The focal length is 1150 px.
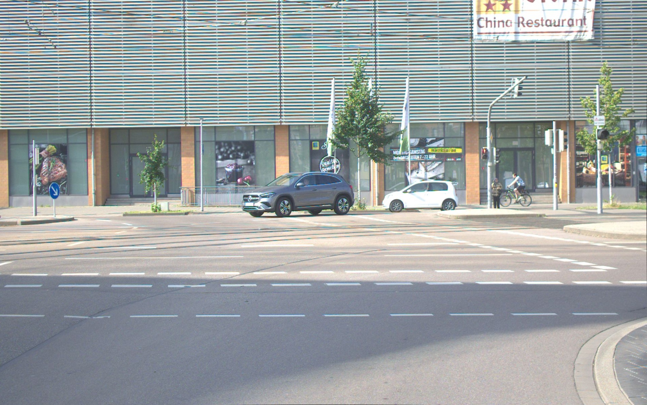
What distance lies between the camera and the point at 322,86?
6471cm

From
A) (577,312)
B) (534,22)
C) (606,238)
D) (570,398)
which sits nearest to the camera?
(570,398)

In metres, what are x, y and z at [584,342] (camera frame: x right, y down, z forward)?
(2.47, 1.34, 10.84)

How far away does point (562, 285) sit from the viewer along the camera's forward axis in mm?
15460

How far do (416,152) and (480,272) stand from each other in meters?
48.4

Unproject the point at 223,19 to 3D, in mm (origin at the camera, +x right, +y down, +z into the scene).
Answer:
(-5522, -10004, 64933)

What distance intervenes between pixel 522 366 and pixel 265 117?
5592cm

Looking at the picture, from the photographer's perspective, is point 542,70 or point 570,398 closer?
point 570,398

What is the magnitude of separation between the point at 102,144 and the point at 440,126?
1926 centimetres

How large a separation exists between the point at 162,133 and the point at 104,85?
185 inches

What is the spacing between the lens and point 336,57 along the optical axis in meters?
64.6

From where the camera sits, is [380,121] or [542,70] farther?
[542,70]

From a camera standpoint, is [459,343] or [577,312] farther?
[577,312]

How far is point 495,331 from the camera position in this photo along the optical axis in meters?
11.4

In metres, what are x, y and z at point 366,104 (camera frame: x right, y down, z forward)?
(2.20, -4.53, 55.96)

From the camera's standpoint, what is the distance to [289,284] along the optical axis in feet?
50.7

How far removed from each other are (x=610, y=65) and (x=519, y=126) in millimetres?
6271

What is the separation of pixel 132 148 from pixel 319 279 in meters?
53.3

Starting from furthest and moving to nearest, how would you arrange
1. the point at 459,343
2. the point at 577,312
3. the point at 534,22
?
1. the point at 534,22
2. the point at 577,312
3. the point at 459,343

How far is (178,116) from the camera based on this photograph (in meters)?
65.0

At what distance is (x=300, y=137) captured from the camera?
65.4m

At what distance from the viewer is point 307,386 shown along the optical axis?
8.47 m

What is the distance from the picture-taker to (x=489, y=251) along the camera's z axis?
2132 centimetres
